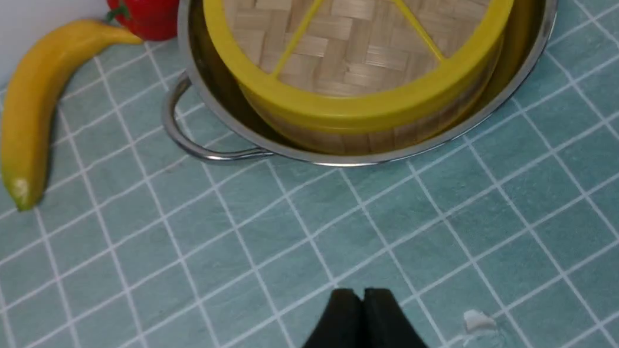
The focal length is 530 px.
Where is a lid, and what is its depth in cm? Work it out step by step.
Pixel: (372, 42)
Edges: (217, 49), (490, 49)
Apparent size = 490 - 217 = 273 px
True size ≈ 18.0 cm
Distance from the camera = focal length * true size / apparent size = 530 * 18.0 / 273 = 34.9 cm
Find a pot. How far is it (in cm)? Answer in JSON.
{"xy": [207, 75], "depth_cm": 39.0}
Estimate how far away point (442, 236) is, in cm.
38.3
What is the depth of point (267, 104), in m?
0.355
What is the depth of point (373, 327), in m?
0.097
